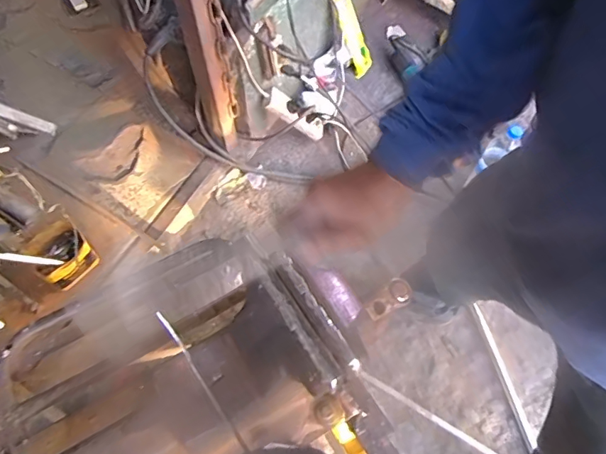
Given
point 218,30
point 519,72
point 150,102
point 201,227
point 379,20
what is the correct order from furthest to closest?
point 379,20, point 150,102, point 201,227, point 218,30, point 519,72

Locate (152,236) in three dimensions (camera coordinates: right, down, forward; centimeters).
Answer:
(-37.3, 2.4, 118.2)

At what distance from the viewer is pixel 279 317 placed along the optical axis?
1.506 feet

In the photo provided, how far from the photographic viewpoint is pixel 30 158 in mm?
1234

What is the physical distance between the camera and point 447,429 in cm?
102.1

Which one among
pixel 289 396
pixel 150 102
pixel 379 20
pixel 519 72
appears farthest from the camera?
pixel 379 20

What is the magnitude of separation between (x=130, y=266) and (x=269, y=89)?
1.850 feet

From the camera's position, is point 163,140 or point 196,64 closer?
point 196,64

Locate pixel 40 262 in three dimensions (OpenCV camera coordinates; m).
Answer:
(-0.584, 0.080, 1.058)

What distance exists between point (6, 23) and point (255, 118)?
921 millimetres

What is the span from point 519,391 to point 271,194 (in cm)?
77.2

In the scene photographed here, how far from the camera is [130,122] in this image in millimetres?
1342

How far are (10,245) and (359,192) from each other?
91.6cm

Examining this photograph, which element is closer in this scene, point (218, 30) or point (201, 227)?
point (218, 30)

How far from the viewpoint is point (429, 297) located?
961mm

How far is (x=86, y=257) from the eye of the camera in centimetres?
109.8

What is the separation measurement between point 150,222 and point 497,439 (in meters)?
0.938

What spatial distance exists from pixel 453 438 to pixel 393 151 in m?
0.840

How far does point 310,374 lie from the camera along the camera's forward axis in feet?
1.414

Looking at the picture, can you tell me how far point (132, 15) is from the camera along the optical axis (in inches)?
56.90

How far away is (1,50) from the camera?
1.431m

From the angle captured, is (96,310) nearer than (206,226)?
Yes

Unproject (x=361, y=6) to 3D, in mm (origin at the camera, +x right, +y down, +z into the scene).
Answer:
(206, -774, 1673)
